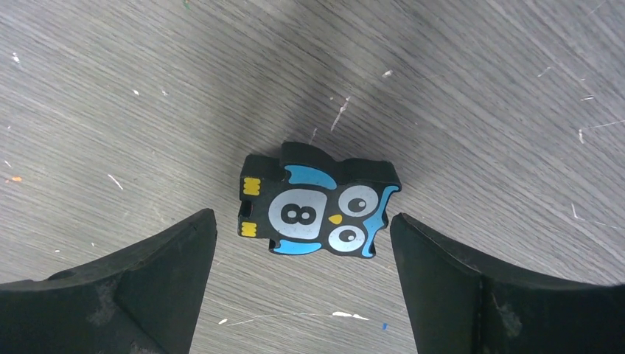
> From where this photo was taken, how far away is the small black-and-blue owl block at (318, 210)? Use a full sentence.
Seen from the camera, the small black-and-blue owl block at (318, 210) lies at a depth of 14.2 cm.
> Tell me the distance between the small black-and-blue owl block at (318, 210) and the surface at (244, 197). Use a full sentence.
The distance of the small black-and-blue owl block at (318, 210) from the surface at (244, 197) is about 3.3 cm.
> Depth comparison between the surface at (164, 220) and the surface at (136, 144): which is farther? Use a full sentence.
Comparing how far the surface at (164, 220) and the surface at (136, 144) are from the camera, the farther is the surface at (164, 220).
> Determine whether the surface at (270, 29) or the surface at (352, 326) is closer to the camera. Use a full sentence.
In this photo, of the surface at (270, 29) and the surface at (352, 326), the one closer to the camera is the surface at (270, 29).
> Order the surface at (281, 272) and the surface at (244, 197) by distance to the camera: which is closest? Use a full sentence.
Comparing how far the surface at (281, 272) and the surface at (244, 197) are from the camera, the nearer is the surface at (244, 197).
